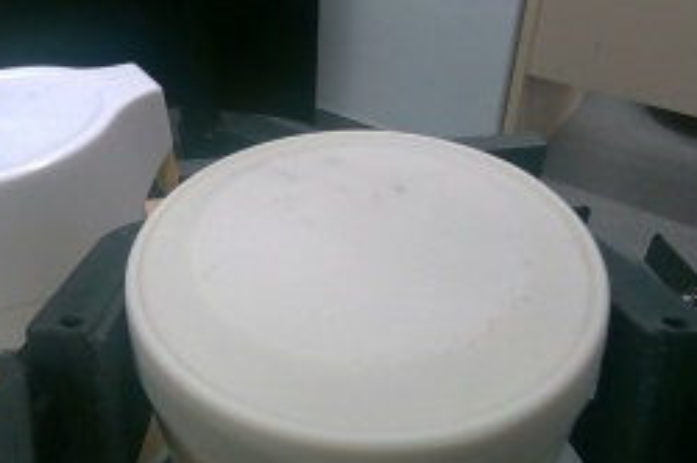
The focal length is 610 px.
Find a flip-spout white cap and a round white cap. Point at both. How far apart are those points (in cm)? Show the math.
Flip-spout white cap: pixel (12, 185), depth ≈ 12.4 cm
Round white cap: pixel (369, 291), depth ≈ 7.2 cm
Offset across the image ≈ 6.8 cm
Depth offset = 12.4 − 7.2 = 5.2 cm
Total distance = √(offset across the image² + depth offset²) = √(6.8² + 5.2²) = 8.6 cm
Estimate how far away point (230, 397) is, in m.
0.06
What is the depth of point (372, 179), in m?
0.09
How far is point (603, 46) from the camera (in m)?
1.24
